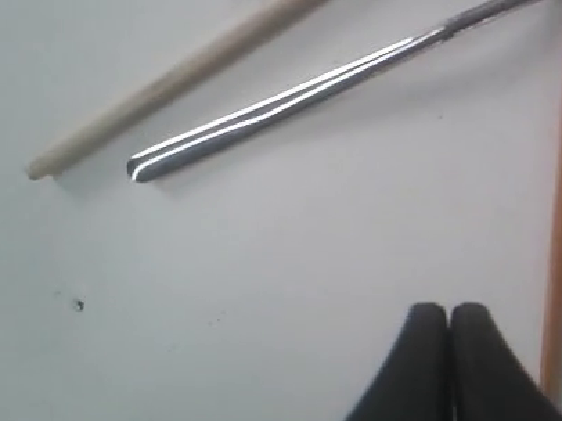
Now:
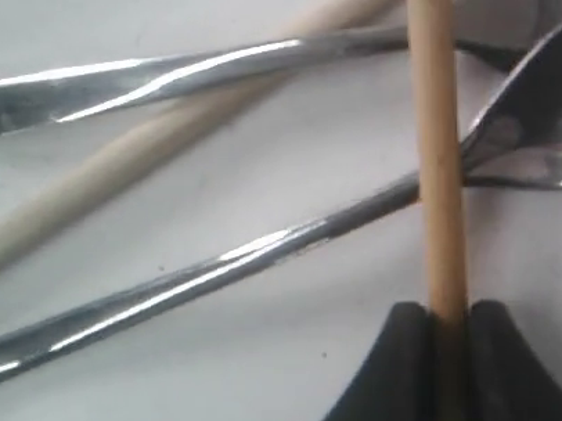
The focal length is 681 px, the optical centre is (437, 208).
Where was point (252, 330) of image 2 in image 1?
[388, 132]
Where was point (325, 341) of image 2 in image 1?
[436, 138]
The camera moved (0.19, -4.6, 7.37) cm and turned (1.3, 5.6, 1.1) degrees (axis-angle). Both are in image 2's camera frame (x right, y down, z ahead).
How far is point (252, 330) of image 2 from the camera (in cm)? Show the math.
In image 1: (388, 132)
Lens distortion: small
Corrected for the turn = (388, 132) rotated by (-1.3, -5.6, -1.1) degrees = (319, 148)
Disparity in y = 148 - 330 = -182 px
Pixels from centre = 148 - 208 = -60 px
Depth = (focal length * move down - pixels from centre * move ahead) / disparity = (681 * (-4.6) - (-60) * 7.37) / (-182) = (-3132.6 - (-442.2)) / (-182) = -2690.4 / (-182) = 14.8 cm
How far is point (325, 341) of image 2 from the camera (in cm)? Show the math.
In image 1: (436, 138)
Lens distortion: small
Corrected for the turn = (436, 138) rotated by (-1.3, -5.6, -1.1) degrees = (368, 154)
Disparity in y = 154 - 341 = -187 px
Pixels from centre = 154 - 208 = -54 px
Depth = (focal length * move down - pixels from centre * move ahead) / disparity = (681 * (-4.6) - (-54) * 7.37) / (-187) = (-3132.6 - (-397.98)) / (-187) = -2734.62 / (-187) = 14.6 cm
